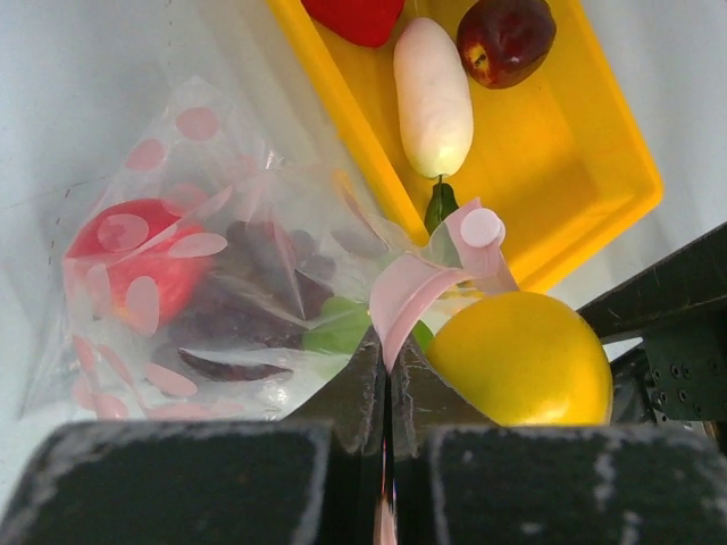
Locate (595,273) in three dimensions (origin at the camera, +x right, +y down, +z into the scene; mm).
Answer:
(234, 0, 477)

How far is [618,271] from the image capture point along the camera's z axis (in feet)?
1.596

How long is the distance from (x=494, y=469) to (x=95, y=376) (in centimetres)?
35.1

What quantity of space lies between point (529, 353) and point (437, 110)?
28.8 centimetres

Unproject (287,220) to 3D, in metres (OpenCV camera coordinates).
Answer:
(-0.055, -0.038, 0.367)

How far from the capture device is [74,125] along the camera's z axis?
1.114 ft

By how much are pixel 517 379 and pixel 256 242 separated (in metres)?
0.254

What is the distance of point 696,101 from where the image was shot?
1.761ft

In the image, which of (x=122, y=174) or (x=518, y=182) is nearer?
(x=122, y=174)

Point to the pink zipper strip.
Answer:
(412, 295)

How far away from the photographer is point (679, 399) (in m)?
0.188

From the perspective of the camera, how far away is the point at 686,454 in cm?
3.2

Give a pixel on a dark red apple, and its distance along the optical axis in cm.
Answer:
(506, 34), 38.0 cm

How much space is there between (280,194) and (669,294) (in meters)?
0.285

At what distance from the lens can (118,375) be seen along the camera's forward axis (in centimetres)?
32.5

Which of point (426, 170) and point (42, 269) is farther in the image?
point (426, 170)

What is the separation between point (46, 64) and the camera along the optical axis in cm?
33.6

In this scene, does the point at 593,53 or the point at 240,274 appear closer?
the point at 240,274

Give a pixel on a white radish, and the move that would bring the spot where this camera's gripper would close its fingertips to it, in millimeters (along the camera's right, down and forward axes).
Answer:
(435, 95), offset (46, -153, 219)

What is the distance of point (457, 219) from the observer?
0.650 feet
